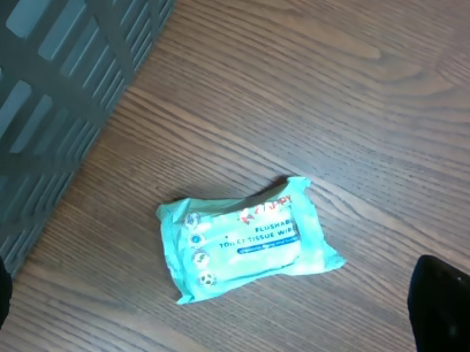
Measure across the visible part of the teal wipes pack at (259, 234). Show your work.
Real size: about 12.2 cm
Opposite edges: (165, 256), (320, 220)
Size in the image = sqrt((320 - 165)^2 + (256 - 220)^2) = 159 px
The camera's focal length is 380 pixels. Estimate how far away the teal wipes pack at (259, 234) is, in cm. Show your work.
Distance from the camera = focal length * real size / size in the image = 380 * 12.2 / 159 = 29.2 cm
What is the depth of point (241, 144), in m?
0.312
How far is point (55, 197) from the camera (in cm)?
28.7
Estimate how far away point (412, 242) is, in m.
0.302
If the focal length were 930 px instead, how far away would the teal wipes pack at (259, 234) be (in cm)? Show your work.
Distance from the camera = focal length * real size / size in the image = 930 * 12.2 / 159 = 71.4 cm
